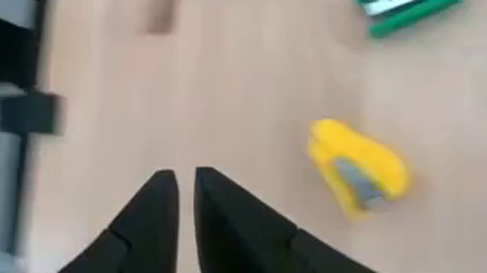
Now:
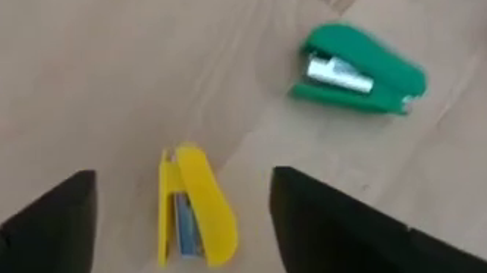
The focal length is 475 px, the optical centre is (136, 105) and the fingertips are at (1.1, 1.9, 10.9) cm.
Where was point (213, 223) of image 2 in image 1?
[377, 166]
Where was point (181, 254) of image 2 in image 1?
[366, 202]
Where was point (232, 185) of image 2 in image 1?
[378, 129]
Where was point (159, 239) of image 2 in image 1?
[343, 201]
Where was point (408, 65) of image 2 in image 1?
out of view
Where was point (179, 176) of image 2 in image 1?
[326, 147]
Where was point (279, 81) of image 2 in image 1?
[360, 33]
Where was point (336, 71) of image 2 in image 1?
out of view
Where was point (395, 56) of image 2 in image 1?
out of view
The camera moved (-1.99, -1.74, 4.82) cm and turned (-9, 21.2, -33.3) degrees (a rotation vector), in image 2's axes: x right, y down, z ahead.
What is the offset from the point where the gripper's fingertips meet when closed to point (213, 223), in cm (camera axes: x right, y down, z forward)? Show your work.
Same point in image 1: (377, 166)
Lens distortion: small
Corrected for the turn = (377, 166) rotated by (9, -21.2, 33.3) degrees = (146, 154)
Shift in y = 154 − 223 = -69 px
Pixels from centre = 154 − 105 = 49 px
Depth = (focal length × move down − pixels from centre × move ahead) ÷ shift = (475 × (-1.74) − 49 × 4.82) ÷ (-69) = (-826.5 − 236.18) ÷ (-69) = -1062.68 ÷ (-69) = 15.4 cm
Right of the camera = (x − centre x) × depth ÷ focal length = (213 − 136) × 15.4 ÷ 475 = 2.5 cm
Down from the camera = (y − centre y) × depth ÷ focal length = (223 − 105) × 15.4 ÷ 475 = 3.8 cm
From the fingertips = (right, down, depth) − fingertips = (2.5, 3.8, 15.4) − (1.1, 1.9, 10.9) = (1.4, 1.9, 4.5) cm
Between the fingers? no
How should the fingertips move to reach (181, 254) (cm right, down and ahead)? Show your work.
Same point in image 1: (366, 202)
Lens distortion: small
Corrected for the turn = (366, 202) rotated by (9, -21.2, 33.3) degrees = (120, 176)
Shift in y = 176 − 254 = -78 px
Pixels from centre = 176 − 105 = 71 px
Depth = (focal length × move down − pixels from centre × move ahead) ÷ shift = (475 × (-1.74) − 71 × 4.82) ÷ (-78) = (-826.5 − 342.22) ÷ (-78) = -1168.72 ÷ (-78) = 15.0 cm
Right of the camera = (x − centre x) × depth ÷ focal length = (181 − 136) × 15.0 ÷ 475 = 1.4 cm
Down from the camera = (y − centre y) × depth ÷ focal length = (254 − 105) × 15.0 ÷ 475 = 4.7 cm
From the fingertips = (right, down, depth) − fingertips = (1.4, 4.7, 15.0) − (1.1, 1.9, 10.9) = (0.3, 2.8, 4.1) cm
Between the fingers? no
